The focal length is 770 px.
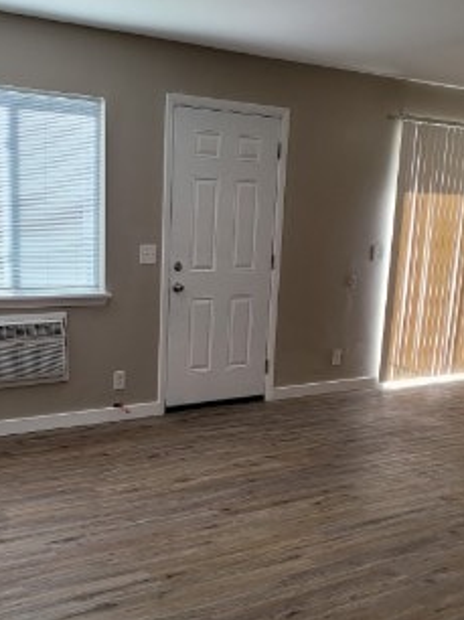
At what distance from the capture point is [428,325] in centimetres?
700

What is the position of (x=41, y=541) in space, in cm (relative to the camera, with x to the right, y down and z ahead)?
(-84, 102, 326)

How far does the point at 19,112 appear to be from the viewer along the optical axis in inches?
183

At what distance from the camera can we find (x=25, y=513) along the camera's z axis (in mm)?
3564

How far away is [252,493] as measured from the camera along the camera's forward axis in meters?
3.98

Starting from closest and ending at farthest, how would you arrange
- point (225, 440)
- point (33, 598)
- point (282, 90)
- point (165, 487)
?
point (33, 598) → point (165, 487) → point (225, 440) → point (282, 90)

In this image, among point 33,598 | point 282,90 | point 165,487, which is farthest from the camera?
point 282,90

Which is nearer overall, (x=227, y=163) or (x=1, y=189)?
(x=1, y=189)

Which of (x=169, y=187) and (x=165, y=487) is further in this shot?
(x=169, y=187)

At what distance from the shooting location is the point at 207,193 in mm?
5517

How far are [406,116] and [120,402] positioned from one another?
10.9 feet

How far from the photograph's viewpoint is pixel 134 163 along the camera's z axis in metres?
5.13

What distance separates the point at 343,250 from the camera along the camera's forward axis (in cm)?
633

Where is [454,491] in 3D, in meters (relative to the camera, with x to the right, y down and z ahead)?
(1.20, 0.99, 4.14)

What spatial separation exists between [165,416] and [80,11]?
2.62 meters

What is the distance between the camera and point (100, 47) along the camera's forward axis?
490cm

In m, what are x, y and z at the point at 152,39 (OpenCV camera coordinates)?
(-0.51, -1.70, 5.13)

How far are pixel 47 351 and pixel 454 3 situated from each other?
9.67 ft

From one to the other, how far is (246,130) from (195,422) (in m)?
2.09

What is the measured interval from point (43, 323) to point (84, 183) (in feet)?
3.03

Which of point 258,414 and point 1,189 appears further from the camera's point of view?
point 258,414

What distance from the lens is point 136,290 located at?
5.24 meters

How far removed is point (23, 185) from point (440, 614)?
3.36 m
